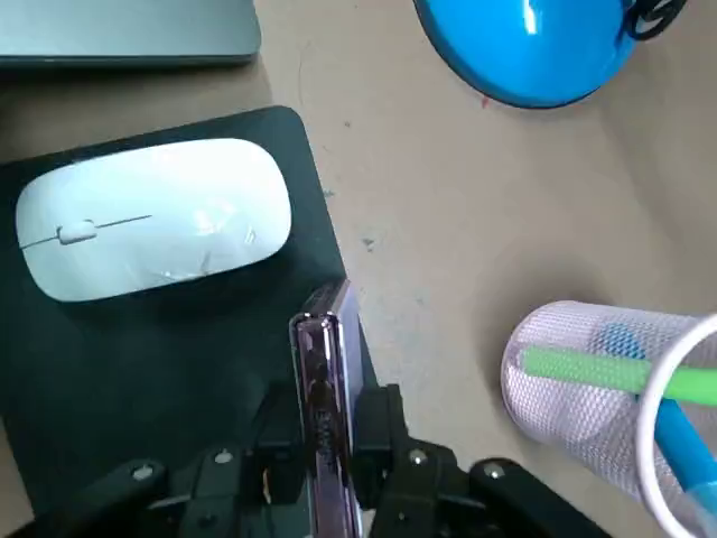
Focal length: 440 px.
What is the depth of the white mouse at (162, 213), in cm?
18.0
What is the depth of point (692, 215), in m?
0.266
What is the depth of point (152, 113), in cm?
20.1
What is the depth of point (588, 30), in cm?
23.1
